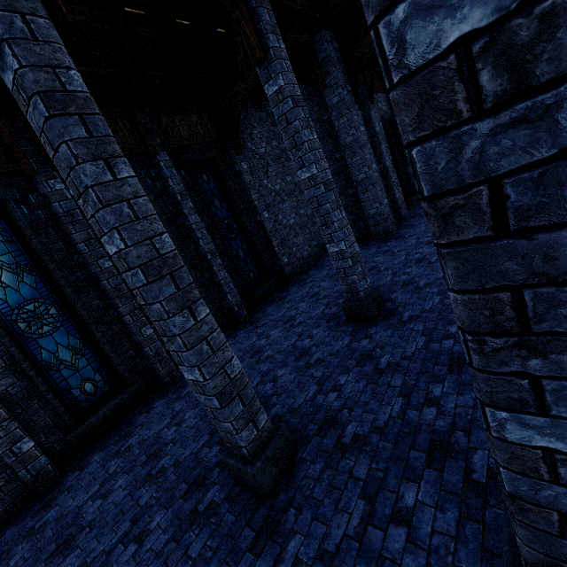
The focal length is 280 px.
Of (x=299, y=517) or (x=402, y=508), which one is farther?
(x=299, y=517)

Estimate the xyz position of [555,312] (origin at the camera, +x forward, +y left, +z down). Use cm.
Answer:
(101, -97, 10)

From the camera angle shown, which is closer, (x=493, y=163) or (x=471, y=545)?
(x=493, y=163)

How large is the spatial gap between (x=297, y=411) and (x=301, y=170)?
450 cm

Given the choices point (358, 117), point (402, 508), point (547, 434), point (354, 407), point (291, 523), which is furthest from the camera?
point (358, 117)

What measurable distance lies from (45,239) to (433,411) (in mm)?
8100

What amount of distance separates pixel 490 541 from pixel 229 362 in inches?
112

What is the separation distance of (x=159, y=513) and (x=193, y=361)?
8.62ft

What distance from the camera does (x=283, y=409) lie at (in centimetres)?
488

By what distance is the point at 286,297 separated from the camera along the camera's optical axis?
33.9ft

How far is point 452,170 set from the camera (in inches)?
38.7

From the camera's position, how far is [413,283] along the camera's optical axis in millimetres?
7172

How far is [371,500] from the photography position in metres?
3.01

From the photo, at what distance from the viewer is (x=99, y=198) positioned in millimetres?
2629

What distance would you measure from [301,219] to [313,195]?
23.7 ft

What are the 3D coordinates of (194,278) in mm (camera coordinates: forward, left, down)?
(8750, 2748, -150)

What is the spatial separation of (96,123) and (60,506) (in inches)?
246

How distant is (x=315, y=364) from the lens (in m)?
5.70

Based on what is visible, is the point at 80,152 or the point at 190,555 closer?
the point at 80,152

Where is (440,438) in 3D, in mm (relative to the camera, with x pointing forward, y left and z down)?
(3303, -1832, 1811)

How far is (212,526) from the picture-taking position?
3.47 meters

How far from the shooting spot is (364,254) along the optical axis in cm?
1117

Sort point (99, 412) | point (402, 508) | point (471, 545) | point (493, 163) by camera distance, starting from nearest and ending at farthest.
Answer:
point (493, 163), point (471, 545), point (402, 508), point (99, 412)
